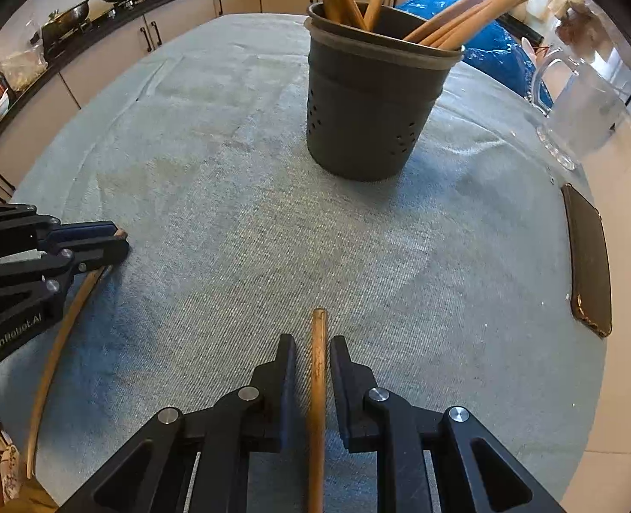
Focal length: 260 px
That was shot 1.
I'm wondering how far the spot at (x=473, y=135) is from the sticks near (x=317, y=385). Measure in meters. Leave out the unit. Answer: 0.251
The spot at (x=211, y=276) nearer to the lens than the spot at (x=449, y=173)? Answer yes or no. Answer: yes
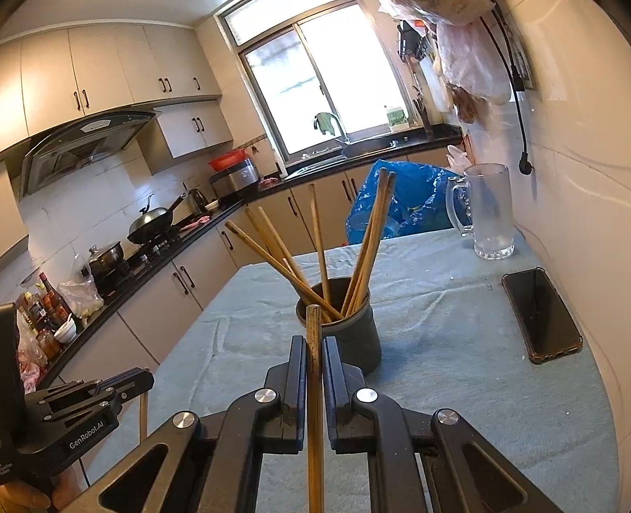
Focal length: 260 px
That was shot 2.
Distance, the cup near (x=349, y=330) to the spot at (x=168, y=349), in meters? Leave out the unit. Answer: 1.124
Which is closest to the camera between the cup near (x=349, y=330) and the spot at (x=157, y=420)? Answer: cup near (x=349, y=330)
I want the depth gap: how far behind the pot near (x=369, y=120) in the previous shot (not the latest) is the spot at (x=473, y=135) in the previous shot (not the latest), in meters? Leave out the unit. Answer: 0.082
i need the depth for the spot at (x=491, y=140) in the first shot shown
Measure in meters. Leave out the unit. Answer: 0.204
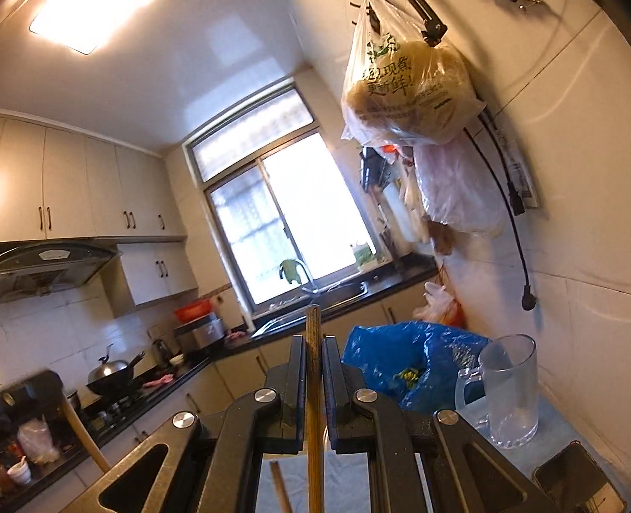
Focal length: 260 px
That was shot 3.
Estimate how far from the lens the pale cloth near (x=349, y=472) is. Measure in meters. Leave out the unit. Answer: 0.323
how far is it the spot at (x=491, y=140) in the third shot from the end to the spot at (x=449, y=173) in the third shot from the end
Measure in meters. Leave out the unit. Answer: 0.097
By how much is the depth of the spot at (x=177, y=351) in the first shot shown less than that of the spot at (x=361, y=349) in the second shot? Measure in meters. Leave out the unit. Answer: 0.153
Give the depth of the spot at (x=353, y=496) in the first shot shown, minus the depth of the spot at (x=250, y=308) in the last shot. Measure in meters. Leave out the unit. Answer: -1.991
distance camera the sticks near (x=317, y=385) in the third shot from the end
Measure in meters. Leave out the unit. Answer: 0.112
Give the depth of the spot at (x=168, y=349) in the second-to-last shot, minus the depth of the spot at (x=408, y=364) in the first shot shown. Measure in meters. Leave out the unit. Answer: 0.915
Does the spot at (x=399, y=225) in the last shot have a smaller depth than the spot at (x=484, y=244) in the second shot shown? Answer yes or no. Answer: no
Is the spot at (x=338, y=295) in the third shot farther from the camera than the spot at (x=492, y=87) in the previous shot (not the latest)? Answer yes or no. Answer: yes
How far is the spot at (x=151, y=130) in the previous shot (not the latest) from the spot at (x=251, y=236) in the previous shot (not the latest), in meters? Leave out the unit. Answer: 1.092
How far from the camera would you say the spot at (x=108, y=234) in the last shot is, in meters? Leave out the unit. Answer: 1.227
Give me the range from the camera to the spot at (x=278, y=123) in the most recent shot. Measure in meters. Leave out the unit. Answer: 2.072
